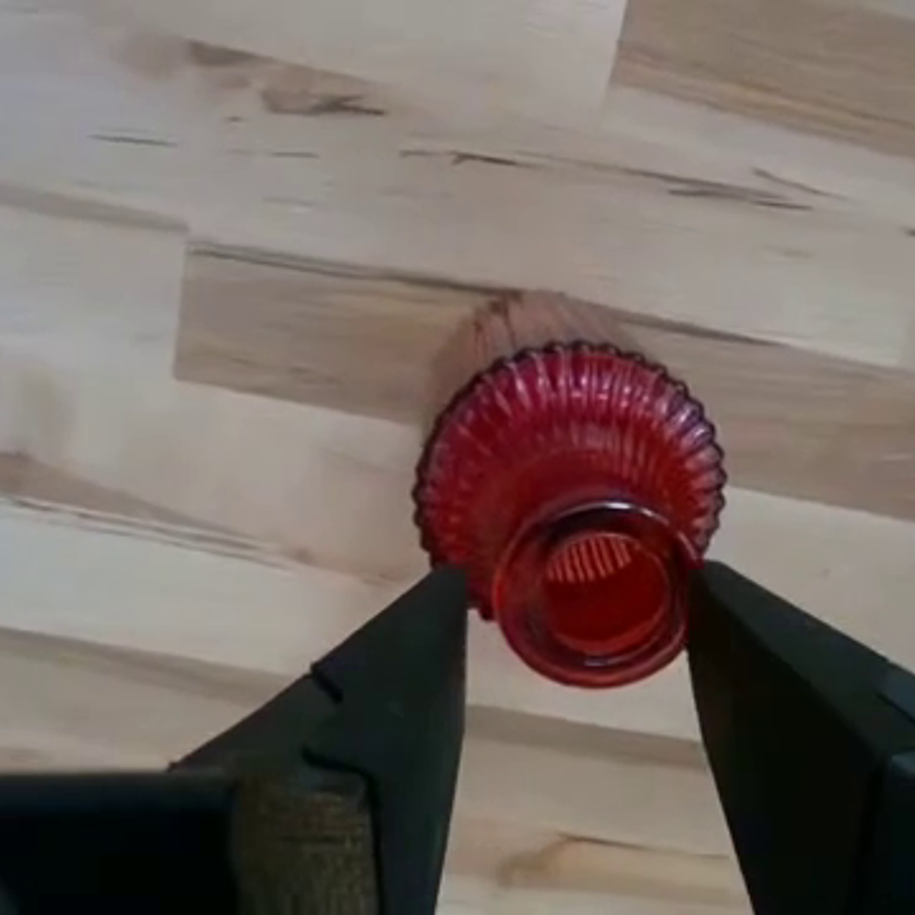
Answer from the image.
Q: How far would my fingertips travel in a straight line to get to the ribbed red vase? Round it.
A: About 2 centimetres straight-line.
